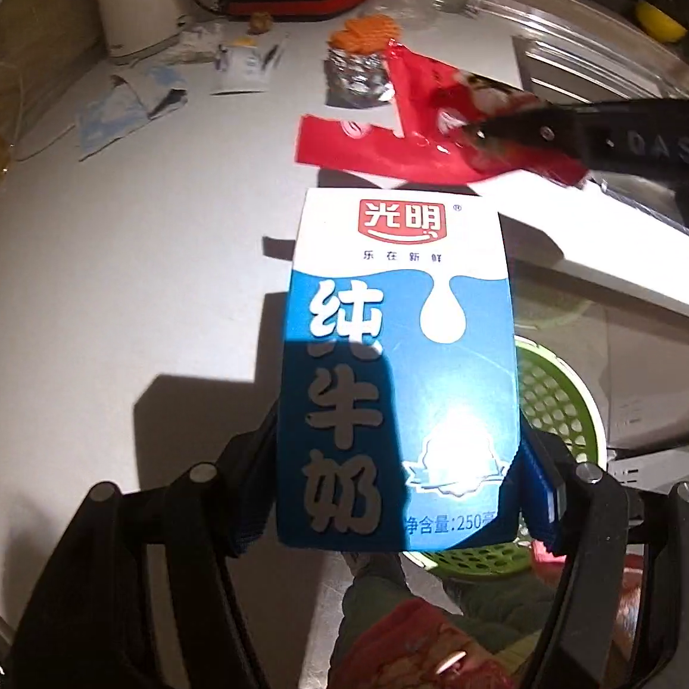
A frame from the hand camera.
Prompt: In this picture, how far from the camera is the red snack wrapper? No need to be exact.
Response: 13 cm

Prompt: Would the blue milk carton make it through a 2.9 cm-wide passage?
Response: Nope

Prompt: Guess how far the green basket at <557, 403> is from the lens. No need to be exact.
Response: 41 cm

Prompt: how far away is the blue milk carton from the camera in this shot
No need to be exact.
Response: 9 cm

